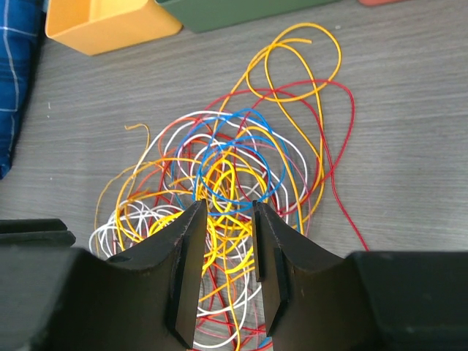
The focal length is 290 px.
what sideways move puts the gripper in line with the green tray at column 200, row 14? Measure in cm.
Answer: 3.3cm to the left
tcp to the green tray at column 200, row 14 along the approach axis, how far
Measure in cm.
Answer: 22.5cm
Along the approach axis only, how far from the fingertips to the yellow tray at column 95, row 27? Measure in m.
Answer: 0.261m
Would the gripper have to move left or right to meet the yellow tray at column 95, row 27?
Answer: left
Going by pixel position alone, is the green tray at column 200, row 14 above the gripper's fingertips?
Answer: yes
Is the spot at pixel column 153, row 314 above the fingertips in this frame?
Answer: no
